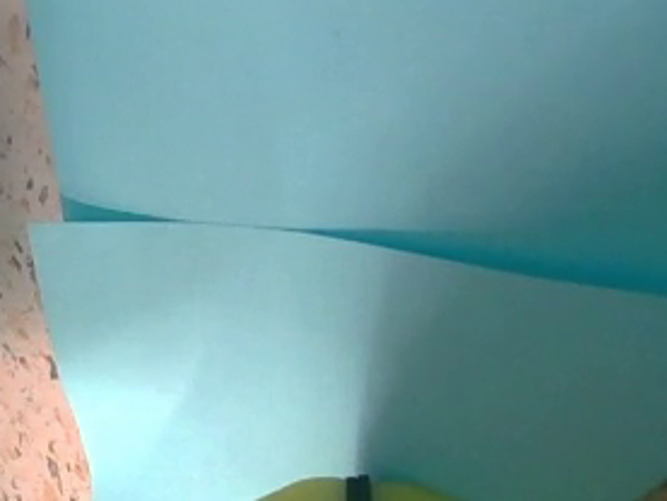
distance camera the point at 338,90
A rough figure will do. 8cm
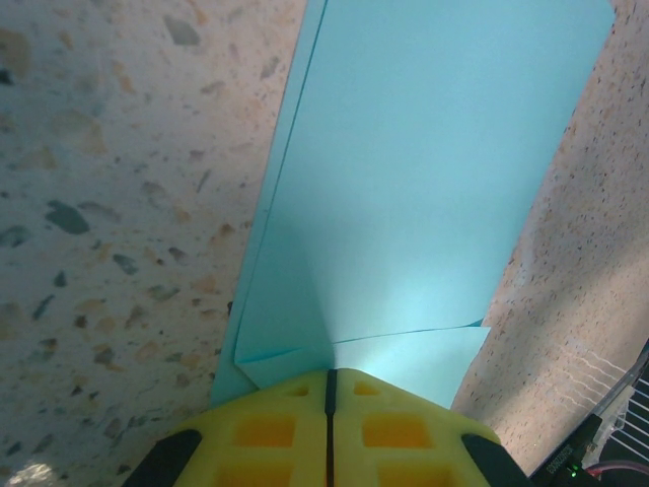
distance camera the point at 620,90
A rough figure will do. 14cm
